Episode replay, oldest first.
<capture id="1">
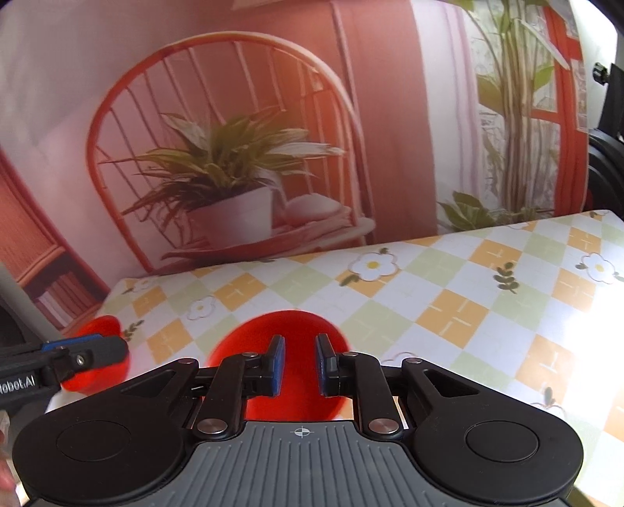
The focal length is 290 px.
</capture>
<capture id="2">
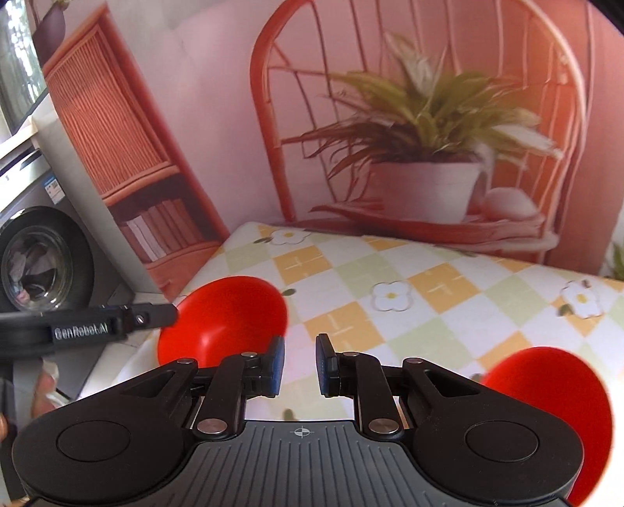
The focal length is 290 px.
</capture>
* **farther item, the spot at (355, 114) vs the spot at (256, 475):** The spot at (355, 114).
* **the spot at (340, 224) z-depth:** 43 centimetres.
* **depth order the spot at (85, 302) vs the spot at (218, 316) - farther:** The spot at (85, 302).
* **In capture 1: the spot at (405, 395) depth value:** 8 centimetres.
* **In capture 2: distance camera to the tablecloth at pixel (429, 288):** 27 centimetres.
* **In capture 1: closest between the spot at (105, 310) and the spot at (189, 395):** The spot at (189, 395).
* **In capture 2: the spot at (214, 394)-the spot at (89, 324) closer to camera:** The spot at (214, 394).
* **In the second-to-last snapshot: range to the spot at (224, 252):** 49 centimetres.
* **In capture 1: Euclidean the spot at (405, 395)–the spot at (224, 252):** 45 centimetres.
